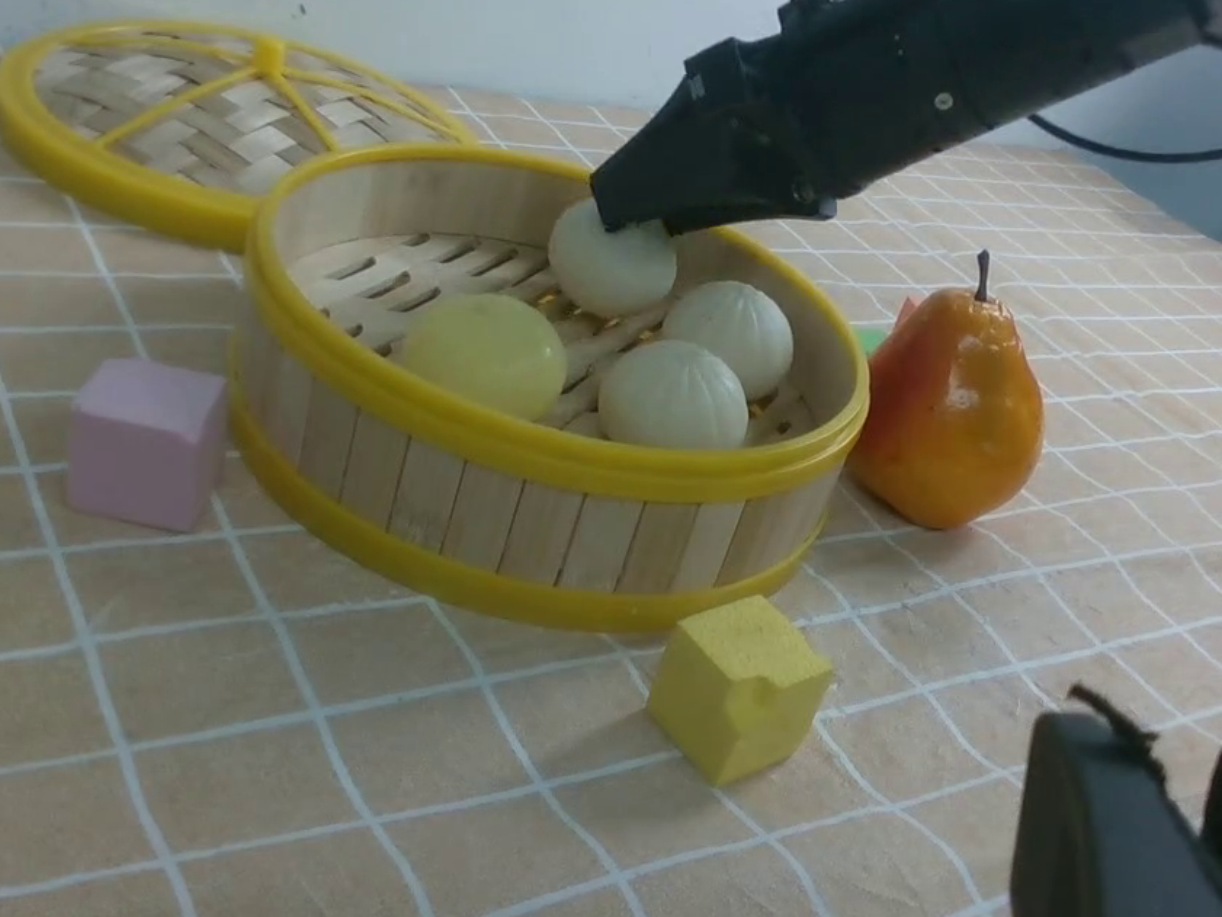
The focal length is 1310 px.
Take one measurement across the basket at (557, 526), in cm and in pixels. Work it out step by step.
Real size ≈ 20.2 cm
Edge pixels: (247, 281), (828, 508)
Size in the image = √((828 - 247)² + (508 - 281)²) = 624 px
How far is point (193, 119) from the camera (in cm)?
56.7
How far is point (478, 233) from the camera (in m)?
0.55
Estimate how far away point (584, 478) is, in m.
0.37
